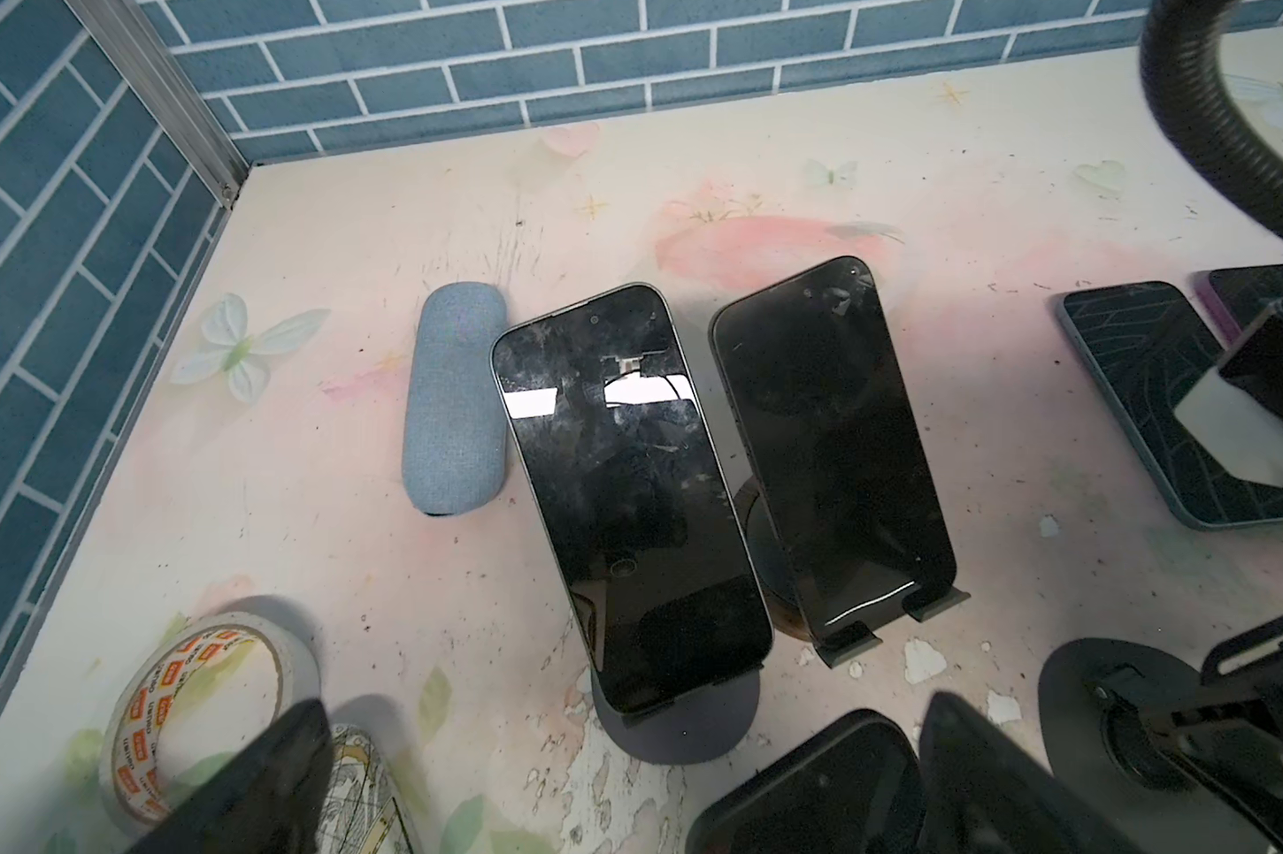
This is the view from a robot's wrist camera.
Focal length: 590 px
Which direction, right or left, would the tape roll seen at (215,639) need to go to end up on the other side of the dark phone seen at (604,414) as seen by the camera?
Right
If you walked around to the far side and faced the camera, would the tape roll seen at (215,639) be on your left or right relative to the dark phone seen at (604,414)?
Right
